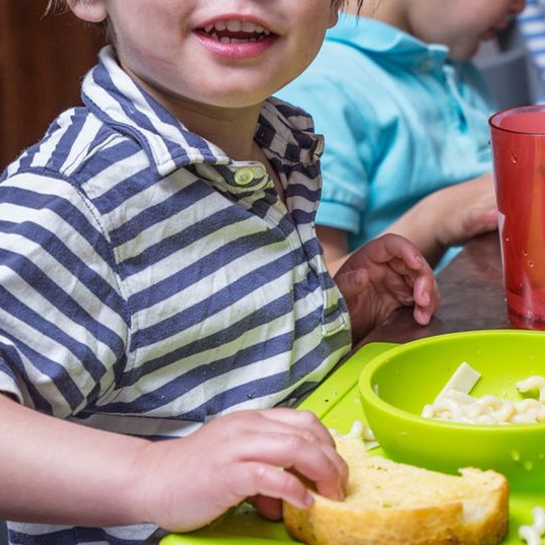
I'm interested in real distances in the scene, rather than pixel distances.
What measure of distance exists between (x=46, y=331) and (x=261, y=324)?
180 millimetres

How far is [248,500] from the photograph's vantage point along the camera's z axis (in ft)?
2.35

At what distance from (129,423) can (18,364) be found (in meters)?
0.14

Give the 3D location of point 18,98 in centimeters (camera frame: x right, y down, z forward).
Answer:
(-56, -38, 314)

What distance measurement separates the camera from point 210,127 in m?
1.01

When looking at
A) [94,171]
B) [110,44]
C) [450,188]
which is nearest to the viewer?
[94,171]

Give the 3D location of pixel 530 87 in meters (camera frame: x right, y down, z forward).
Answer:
(0.36, -0.25, 1.94)

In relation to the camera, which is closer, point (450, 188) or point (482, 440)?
point (482, 440)

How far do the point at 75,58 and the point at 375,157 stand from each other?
1752 mm

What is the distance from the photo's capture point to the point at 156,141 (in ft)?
2.92

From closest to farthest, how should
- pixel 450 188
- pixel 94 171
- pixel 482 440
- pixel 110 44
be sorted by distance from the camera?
1. pixel 482 440
2. pixel 94 171
3. pixel 110 44
4. pixel 450 188

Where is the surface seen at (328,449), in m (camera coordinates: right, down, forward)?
(0.03, 0.08, 0.69)

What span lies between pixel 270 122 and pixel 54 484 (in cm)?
43

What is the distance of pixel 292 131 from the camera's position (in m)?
1.10

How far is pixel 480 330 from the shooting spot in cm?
90

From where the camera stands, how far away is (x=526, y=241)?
952mm

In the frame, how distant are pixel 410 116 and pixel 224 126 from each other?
0.46 meters

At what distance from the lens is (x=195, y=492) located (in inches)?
26.6

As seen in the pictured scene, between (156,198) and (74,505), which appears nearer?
(74,505)

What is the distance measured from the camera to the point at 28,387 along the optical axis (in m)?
0.81

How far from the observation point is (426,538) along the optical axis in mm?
647

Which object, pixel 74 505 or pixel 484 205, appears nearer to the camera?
pixel 74 505
